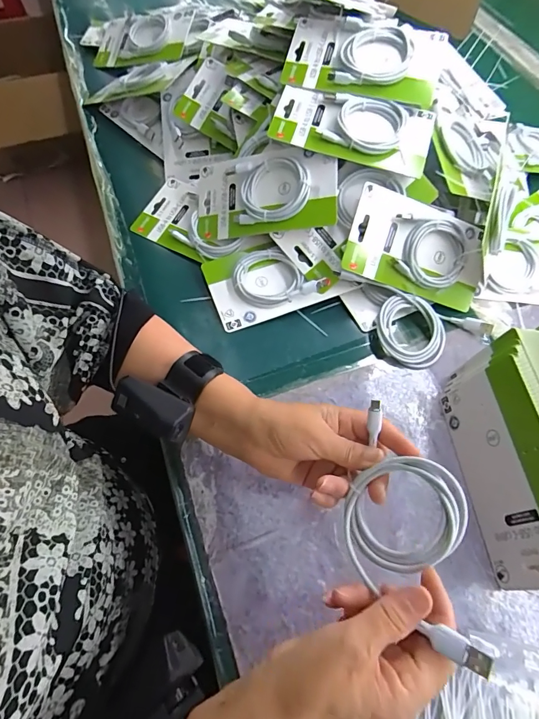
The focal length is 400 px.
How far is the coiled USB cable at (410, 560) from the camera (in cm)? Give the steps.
Edges: (372, 400), (488, 678)
True size ≈ 20.6 cm
Size in the image = √((488 - 372)² + (678 - 400)²) = 301 px
Distance from the camera = focal length × true size / size in the image = 400 × 20.6 / 301 = 27.4 cm
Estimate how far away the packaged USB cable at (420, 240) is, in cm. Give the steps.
Edges: (351, 224), (482, 272)
True size ≈ 16.2 cm
Size in the image = √((482 - 351)² + (272 - 224)²) = 140 px
Distance from the camera = focal length × true size / size in the image = 400 × 16.2 / 140 = 46.3 cm
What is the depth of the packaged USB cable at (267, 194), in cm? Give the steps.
Edges: (197, 203), (337, 183)
True size ≈ 17.0 cm
Size in the image = √((337 - 197)² + (203 - 183)²) = 141 px
Distance from the camera = focal length × true size / size in the image = 400 × 17.0 / 141 = 48.2 cm
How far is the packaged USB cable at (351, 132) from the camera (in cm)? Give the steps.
Edges: (275, 107), (429, 147)
True size ≈ 18.3 cm
Size in the image = √((429 - 275)² + (147 - 107)²) = 159 px
Distance from the camera = focal length × true size / size in the image = 400 × 18.3 / 159 = 46.0 cm
